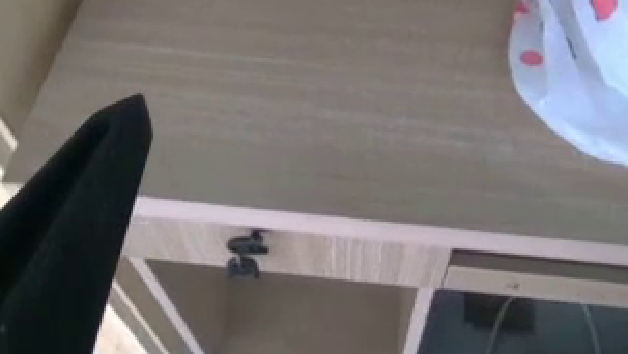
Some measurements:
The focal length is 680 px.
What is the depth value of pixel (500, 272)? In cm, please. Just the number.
53.6
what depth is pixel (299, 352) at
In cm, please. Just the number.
100.2
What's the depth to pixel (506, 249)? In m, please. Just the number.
0.453
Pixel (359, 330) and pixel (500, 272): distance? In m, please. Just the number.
0.511
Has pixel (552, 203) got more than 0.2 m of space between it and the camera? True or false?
true
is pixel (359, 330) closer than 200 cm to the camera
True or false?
true
